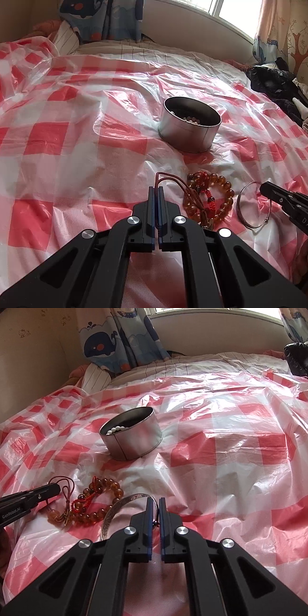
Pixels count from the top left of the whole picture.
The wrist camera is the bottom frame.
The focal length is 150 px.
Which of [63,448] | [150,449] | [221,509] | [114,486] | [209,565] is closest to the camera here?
[209,565]

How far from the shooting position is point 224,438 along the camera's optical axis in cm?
16.0

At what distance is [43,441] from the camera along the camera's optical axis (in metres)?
0.396

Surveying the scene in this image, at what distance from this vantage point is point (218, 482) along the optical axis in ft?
0.443

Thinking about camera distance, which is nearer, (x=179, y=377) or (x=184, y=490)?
(x=184, y=490)

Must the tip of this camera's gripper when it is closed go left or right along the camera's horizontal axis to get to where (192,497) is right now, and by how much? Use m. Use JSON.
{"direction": "right", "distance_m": 0.035}

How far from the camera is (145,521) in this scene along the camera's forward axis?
0.088 meters

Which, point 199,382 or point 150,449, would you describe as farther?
point 199,382

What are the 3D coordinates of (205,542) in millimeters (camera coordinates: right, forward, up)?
(27, 65, -42)

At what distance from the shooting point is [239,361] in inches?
20.00

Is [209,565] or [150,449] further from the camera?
[150,449]

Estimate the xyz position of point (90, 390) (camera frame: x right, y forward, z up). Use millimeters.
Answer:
(-332, 644, 374)

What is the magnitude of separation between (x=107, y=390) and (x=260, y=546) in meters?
0.633

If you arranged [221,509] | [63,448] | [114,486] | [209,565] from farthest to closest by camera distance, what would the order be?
1. [63,448]
2. [114,486]
3. [221,509]
4. [209,565]

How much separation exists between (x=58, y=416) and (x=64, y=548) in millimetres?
546

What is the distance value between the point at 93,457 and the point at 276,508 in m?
0.253

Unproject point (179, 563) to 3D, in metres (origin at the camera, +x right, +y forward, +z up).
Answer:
(0.019, 0.087, -0.074)

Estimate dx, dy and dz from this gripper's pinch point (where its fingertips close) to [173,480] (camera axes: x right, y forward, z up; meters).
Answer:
(0.018, 0.029, 0.021)

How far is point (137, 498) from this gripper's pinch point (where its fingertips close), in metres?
0.034

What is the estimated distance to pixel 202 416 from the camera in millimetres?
229

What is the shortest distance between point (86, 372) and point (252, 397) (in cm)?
79.5

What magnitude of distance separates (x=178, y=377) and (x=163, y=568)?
0.544 m

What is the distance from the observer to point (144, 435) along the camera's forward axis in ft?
0.681

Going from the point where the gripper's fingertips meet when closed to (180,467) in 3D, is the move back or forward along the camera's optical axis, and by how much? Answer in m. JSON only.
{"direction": "forward", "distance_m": 0.034}

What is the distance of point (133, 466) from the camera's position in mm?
188

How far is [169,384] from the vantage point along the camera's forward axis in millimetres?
454

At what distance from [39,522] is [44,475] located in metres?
0.108
